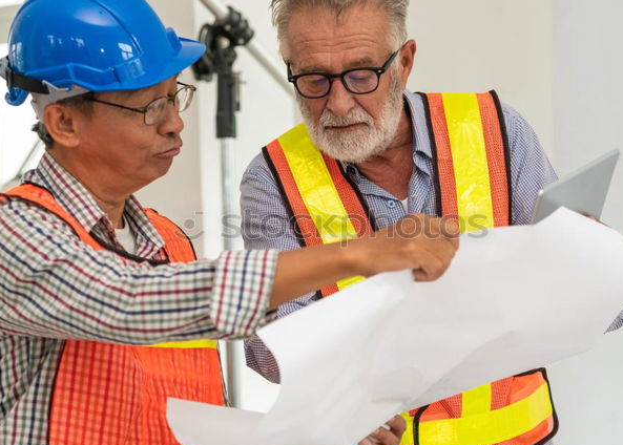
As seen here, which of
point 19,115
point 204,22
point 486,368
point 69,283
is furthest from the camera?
point 19,115

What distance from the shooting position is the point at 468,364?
124cm

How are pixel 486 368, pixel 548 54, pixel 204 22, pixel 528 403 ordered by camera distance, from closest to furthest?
pixel 486 368 → pixel 528 403 → pixel 548 54 → pixel 204 22

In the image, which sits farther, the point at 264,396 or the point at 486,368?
the point at 264,396

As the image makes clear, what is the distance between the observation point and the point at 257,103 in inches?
151

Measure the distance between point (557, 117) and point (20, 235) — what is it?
183cm

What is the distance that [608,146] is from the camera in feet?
8.44

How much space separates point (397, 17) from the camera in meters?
1.68

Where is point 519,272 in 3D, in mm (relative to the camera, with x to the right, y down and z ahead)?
(260, 62, 1146)

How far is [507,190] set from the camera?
5.37ft

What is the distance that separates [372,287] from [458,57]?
5.66ft

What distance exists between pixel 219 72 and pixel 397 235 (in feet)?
6.99

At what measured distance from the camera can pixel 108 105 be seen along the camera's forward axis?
1.32 m

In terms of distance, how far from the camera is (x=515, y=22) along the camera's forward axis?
2.56m

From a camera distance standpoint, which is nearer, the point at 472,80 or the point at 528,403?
the point at 528,403

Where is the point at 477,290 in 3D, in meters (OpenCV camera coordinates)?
(0.21, 0.09, 1.15)

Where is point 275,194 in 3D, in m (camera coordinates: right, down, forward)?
(-0.06, -0.05, 1.66)

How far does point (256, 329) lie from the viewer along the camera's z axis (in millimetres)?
1025

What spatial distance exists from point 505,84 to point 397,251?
1.67 metres

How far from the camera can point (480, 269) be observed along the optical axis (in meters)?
1.14

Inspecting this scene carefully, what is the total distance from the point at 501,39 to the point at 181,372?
162 cm

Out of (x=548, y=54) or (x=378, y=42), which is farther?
(x=548, y=54)

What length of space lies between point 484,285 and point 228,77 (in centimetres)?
207
